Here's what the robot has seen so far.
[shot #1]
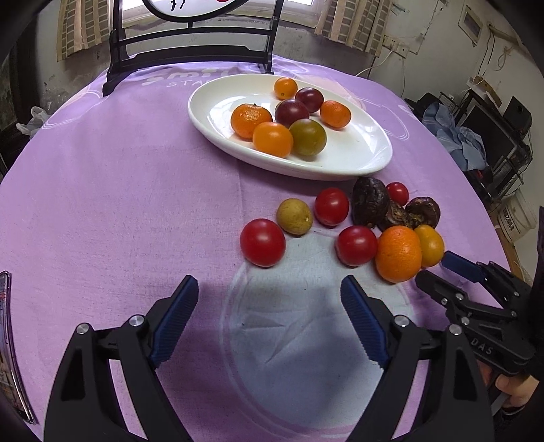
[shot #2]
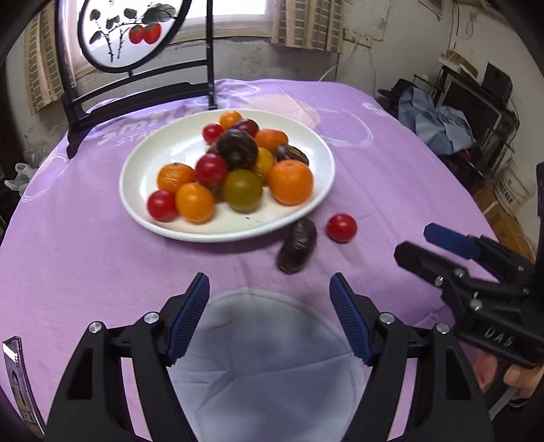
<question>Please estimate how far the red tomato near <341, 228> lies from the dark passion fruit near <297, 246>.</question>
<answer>Approx. 2.3 in.</answer>
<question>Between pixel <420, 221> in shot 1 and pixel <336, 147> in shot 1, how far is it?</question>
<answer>Approx. 5.2 in.</answer>
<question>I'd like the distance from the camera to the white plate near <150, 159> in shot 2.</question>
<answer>Approx. 9.5 in.</answer>
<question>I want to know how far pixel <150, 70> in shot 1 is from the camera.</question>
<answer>Approx. 12.9 in.</answer>
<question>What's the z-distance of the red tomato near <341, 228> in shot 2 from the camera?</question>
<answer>Approx. 7.4 in.</answer>
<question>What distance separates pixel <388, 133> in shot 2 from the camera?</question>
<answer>Approx. 13.7 in.</answer>
